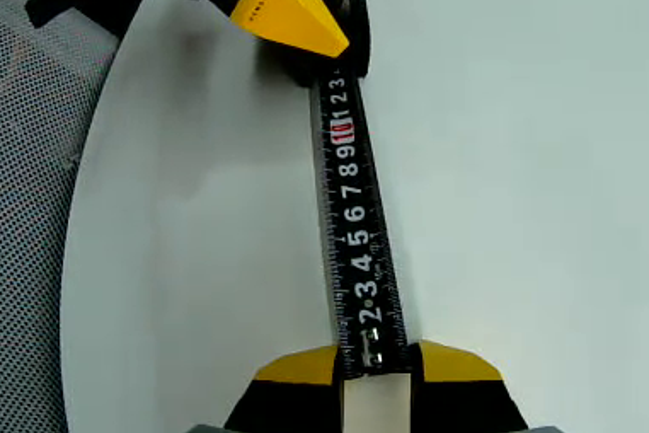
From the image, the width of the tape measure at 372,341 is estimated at 0.9 in.
